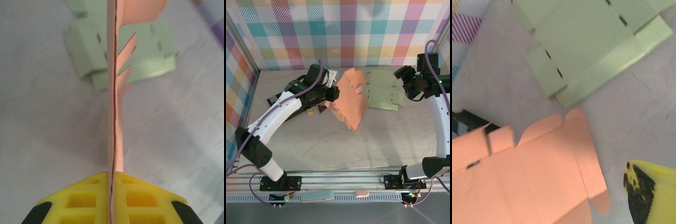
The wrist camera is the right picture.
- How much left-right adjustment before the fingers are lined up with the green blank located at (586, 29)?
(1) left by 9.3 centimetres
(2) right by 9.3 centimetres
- (2)
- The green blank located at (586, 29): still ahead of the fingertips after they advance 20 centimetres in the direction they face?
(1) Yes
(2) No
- (1)
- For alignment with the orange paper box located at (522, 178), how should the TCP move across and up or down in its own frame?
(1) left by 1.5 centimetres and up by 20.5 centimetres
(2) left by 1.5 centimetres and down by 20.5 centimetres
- (2)
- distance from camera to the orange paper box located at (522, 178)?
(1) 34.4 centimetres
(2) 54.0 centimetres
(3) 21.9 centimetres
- (1)
